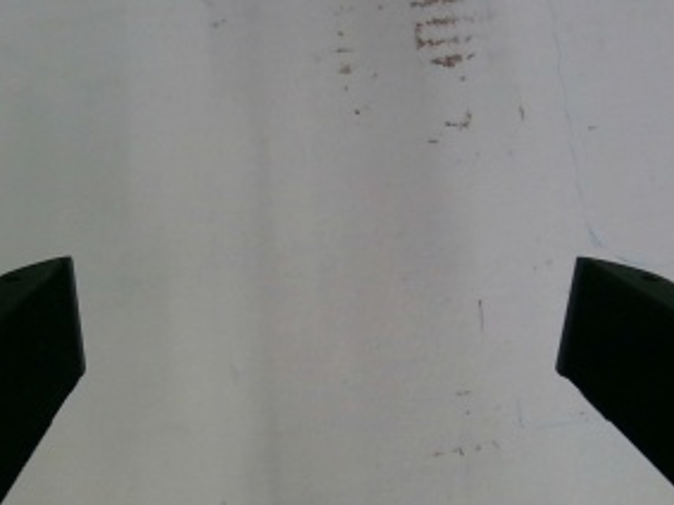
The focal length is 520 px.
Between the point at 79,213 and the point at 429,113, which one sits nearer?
the point at 79,213

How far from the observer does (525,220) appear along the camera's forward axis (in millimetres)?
277

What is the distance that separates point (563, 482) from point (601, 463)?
0.02m

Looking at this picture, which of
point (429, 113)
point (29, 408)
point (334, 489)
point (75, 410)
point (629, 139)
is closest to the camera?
point (29, 408)

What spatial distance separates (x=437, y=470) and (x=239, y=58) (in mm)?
223

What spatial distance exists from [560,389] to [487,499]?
0.07 metres

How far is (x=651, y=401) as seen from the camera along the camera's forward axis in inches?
3.41

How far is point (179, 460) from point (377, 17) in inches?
9.43

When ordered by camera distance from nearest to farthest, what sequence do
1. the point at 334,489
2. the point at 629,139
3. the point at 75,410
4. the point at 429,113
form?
the point at 75,410
the point at 334,489
the point at 429,113
the point at 629,139

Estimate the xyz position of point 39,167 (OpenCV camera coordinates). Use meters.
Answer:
(-0.142, -0.040, 0.230)

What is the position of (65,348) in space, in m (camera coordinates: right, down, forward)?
(-0.048, 0.017, 0.086)

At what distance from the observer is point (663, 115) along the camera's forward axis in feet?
0.98

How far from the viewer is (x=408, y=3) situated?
274 mm

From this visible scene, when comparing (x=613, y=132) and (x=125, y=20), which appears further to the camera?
(x=613, y=132)

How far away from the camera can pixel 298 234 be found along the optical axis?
253mm

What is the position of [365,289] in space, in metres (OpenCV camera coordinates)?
(0.013, 0.018, 0.257)

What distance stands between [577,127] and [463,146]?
0.06 m

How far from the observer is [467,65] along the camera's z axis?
10.94 inches

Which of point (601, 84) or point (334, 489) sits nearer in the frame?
point (334, 489)

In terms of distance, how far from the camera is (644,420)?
8.8cm

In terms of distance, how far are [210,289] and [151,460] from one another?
0.08 m

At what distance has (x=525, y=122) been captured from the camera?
28.1 cm

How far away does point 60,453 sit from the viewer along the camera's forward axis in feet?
0.73
